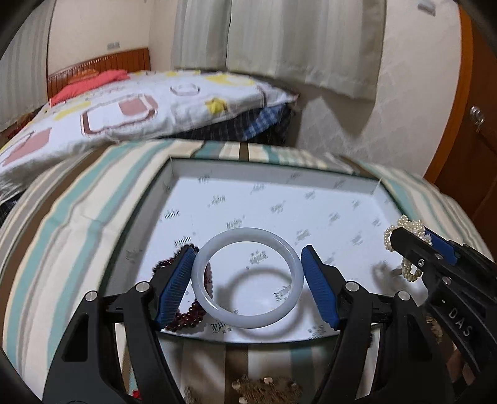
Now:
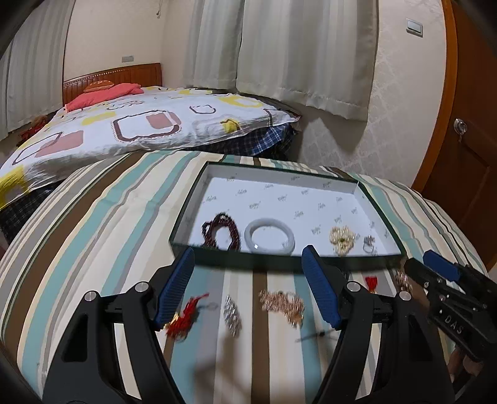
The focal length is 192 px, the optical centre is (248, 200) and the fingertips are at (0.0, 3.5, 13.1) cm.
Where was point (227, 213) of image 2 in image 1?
[192, 240]
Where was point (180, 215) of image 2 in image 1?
[117, 247]
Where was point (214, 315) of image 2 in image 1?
out of view
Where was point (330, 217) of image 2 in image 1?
[346, 236]
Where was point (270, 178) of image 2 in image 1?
[261, 176]
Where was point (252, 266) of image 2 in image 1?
[225, 340]
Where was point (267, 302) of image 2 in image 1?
[248, 394]
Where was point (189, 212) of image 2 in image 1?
[136, 239]
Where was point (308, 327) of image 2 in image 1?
out of view
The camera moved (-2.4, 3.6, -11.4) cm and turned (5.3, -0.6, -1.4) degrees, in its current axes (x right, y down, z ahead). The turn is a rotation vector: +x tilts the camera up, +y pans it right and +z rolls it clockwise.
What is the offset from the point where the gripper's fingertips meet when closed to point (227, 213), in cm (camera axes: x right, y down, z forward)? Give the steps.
Same point in image 1: (192, 240)
Lens distortion: small
With the camera's turn undone = (192, 240) rotated by (-5.3, 0.6, 1.4) degrees = (192, 257)
Shift in y = 257 - 213 = 44 px
Pixels from centre = 257 - 200 = 57 px
Depth = (focal length * move down - pixels from centre * move ahead) / shift = (192 * 3.6 - 57 * (-11.4)) / 44 = (691.2 - (-649.8)) / 44 = 1341 / 44 = 30.5 cm
Right of the camera = (x - centre x) * depth / focal length = (227 - 248) * 30.5 / 192 = -3.3 cm
Down from the camera = (y - centre y) * depth / focal length = (213 - 200) * 30.5 / 192 = 2.1 cm
Offset = (right, down, depth) - fingertips = (-3.3, 2.1, 30.5) - (0.0, 3.5, 13.1) = (-3.3, -1.4, 17.4) cm
Would closing now pinch that exact spot? no
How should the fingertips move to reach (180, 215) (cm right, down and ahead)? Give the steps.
Same point in image 1: (117, 247)
Lens distortion: too large to triangulate
Depth by eye ≈ 23.1 cm
Right of the camera ≈ -8.7 cm
Down from the camera ≈ 1.9 cm
Offset = (right, down, depth) - fingertips = (-8.7, 1.9, 23.1) - (0.0, 3.5, 13.1) = (-8.7, -1.6, 10.0) cm
Would closing now pinch that exact spot? no
